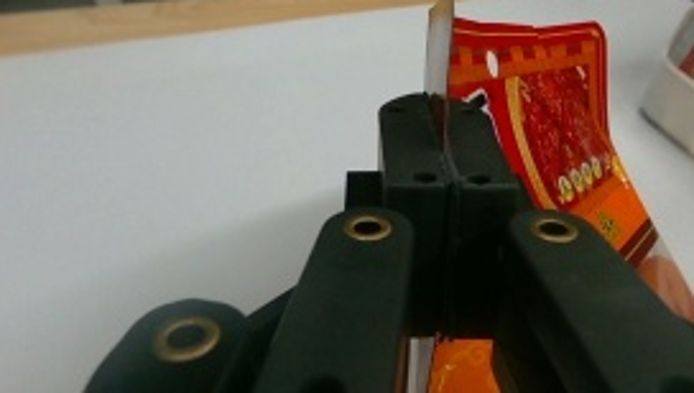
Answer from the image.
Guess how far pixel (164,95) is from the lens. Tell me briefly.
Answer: Looks like 339 mm.
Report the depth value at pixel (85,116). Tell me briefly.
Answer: Maybe 315 mm.
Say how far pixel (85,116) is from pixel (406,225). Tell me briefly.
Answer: About 286 mm apart.
